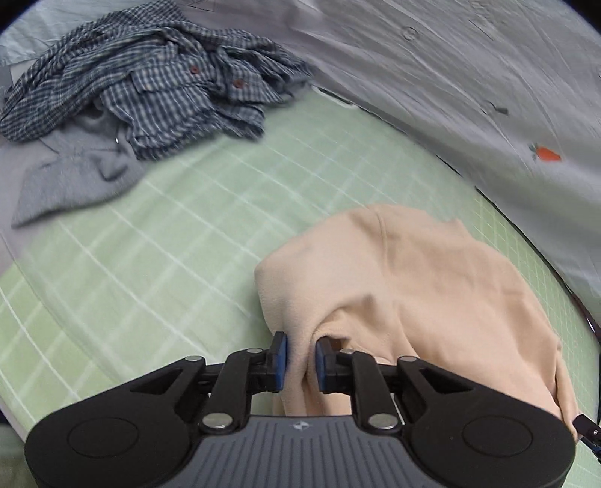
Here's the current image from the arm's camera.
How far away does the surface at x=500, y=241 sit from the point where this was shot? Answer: 40.7 centimeters
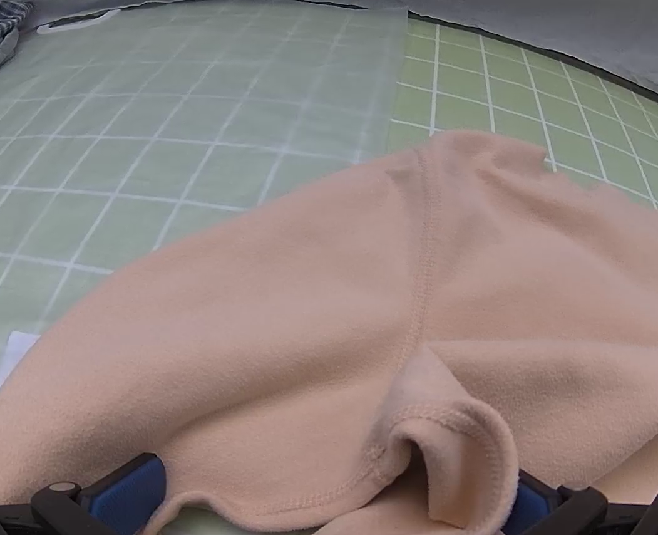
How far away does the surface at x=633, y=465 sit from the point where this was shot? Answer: 12.6 centimeters
